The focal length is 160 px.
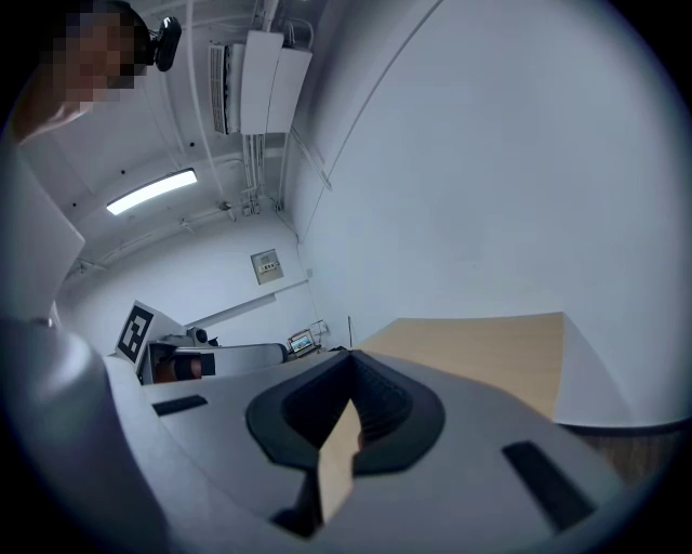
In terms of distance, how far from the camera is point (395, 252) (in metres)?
1.00

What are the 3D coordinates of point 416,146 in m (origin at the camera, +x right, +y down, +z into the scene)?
(0.326, -0.611, 0.626)

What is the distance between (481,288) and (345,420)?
734 mm

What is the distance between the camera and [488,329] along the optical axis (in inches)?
20.61

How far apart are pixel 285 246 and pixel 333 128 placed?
2.31 metres

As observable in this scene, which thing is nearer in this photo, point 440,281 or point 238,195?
point 440,281

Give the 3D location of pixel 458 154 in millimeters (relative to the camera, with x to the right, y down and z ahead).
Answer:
(442, -481, 488)

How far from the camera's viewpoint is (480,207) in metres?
0.50

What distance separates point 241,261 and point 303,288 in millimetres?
1251

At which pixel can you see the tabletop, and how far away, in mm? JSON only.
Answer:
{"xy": [487, 352], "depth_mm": 419}

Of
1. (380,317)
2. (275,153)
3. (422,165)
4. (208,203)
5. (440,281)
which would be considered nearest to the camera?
(422,165)

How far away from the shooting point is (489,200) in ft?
1.52

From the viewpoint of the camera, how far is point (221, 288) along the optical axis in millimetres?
2439

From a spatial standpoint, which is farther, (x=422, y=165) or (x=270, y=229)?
(x=270, y=229)

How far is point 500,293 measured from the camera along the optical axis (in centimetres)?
52.2

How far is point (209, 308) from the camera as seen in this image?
2.30 m

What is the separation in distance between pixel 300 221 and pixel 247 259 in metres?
1.25

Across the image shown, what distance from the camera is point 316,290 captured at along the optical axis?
2.75m
